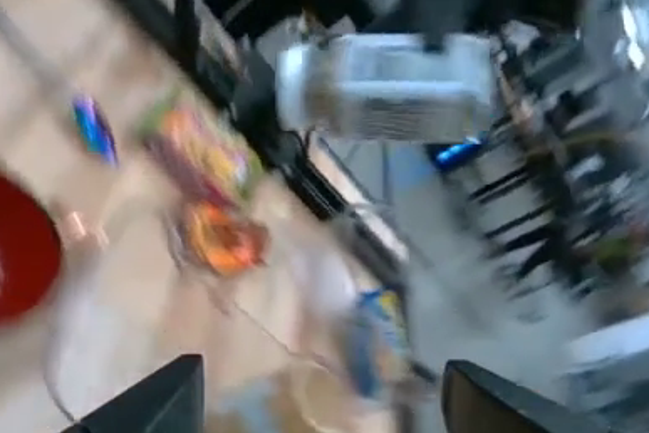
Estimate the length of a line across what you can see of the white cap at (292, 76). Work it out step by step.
Actual size ≈ 4.3 cm
Opposite edges: (291, 48), (295, 128)
Size in the image = √((295 − 291)² + (128 − 48)²) = 80 px
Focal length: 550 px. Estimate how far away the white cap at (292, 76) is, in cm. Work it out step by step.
Depth = focal length × actual size / size in the image = 550 × 4.3 / 80 = 29.6 cm
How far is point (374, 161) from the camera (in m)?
3.94
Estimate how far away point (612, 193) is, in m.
4.42
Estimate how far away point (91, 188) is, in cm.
48.6
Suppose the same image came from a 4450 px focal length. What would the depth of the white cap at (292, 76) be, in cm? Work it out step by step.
Depth = focal length × actual size / size in the image = 4450 × 4.3 / 80 = 239.2 cm
